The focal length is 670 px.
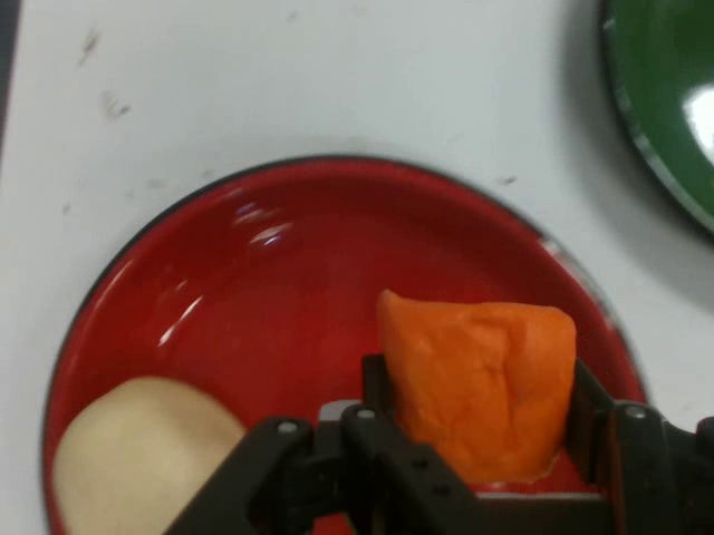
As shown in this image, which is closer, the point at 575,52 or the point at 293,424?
the point at 293,424

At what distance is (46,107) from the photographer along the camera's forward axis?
332 mm

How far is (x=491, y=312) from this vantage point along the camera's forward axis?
160 mm

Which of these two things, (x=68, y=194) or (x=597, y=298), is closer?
(x=597, y=298)

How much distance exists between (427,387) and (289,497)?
44mm

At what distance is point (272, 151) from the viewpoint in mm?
315

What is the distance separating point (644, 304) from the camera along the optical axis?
286 millimetres

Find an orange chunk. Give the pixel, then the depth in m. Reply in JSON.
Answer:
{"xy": [481, 383], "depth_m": 0.155}

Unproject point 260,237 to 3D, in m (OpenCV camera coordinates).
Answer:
(-0.043, -0.013, 0.300)

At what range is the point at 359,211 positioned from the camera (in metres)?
0.293

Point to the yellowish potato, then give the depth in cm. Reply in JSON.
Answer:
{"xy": [135, 450], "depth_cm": 24.3}

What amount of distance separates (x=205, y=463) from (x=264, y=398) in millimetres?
60

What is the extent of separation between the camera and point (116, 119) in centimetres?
32.6

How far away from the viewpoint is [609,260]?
28.9cm

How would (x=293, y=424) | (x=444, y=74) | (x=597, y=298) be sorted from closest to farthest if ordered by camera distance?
(x=293, y=424) → (x=597, y=298) → (x=444, y=74)

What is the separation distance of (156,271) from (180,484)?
93 mm

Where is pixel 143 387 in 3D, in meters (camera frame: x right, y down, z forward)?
(-0.083, 0.047, 0.264)

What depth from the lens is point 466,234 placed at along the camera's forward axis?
0.922 ft

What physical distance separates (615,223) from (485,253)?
59 millimetres
